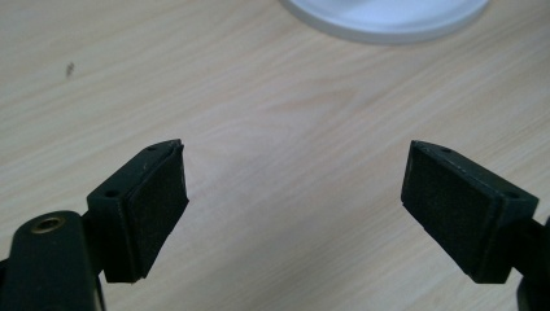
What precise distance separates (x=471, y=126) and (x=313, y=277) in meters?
0.15

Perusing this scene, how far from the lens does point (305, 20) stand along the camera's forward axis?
0.793 feet

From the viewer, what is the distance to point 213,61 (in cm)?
23.2

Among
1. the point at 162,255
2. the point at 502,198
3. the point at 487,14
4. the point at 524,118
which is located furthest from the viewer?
the point at 487,14

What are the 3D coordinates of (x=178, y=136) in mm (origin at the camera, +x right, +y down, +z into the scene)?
(-70, -14, 205)

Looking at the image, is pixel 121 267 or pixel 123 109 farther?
pixel 123 109

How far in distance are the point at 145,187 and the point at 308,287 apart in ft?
0.39

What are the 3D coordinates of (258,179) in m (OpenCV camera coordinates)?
(-0.011, 0.016, 0.188)

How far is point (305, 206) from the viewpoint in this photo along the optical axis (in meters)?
0.18

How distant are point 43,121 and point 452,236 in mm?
273

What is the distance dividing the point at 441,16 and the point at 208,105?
200 mm

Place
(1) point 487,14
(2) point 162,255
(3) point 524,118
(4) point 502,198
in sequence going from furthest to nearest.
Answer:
(1) point 487,14
(3) point 524,118
(2) point 162,255
(4) point 502,198

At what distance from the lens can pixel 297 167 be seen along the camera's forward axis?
0.623ft

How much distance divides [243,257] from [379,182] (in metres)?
0.10

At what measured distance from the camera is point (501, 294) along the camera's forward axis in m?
0.15

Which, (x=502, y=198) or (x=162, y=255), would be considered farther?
(x=162, y=255)

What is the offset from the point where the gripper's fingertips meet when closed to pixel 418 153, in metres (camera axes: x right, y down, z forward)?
(0.039, -0.003, -0.016)

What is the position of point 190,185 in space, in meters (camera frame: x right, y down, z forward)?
(-0.057, 0.020, 0.189)

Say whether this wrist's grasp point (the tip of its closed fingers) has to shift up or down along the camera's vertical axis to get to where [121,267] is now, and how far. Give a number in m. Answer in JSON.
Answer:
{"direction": "down", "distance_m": 0.027}

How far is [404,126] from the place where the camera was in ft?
0.65

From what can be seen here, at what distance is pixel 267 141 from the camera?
19.9 cm

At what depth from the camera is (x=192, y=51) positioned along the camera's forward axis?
238mm

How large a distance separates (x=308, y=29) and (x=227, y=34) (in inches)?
2.74

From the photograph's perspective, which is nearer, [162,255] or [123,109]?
[162,255]

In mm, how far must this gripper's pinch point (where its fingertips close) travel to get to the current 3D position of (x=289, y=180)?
76

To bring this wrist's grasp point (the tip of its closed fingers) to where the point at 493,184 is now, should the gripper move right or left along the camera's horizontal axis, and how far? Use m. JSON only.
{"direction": "right", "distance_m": 0.048}

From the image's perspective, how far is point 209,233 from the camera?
0.573 feet
